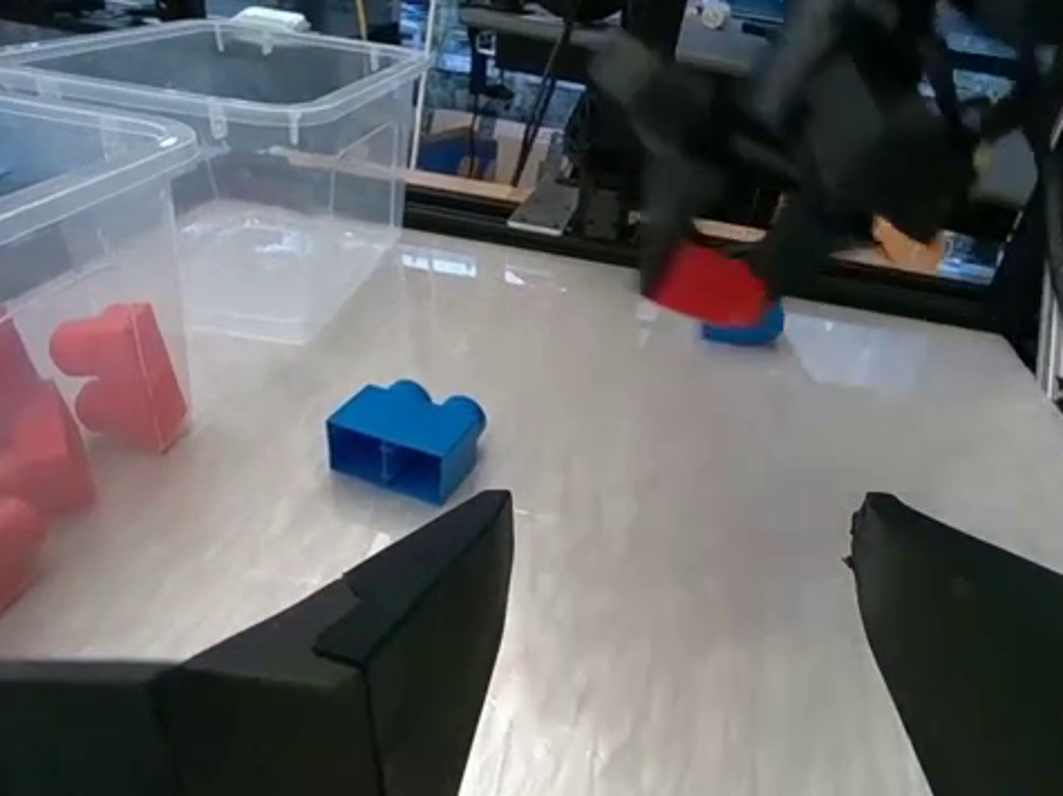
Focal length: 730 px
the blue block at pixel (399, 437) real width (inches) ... 2.8
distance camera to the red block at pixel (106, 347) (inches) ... 12.0
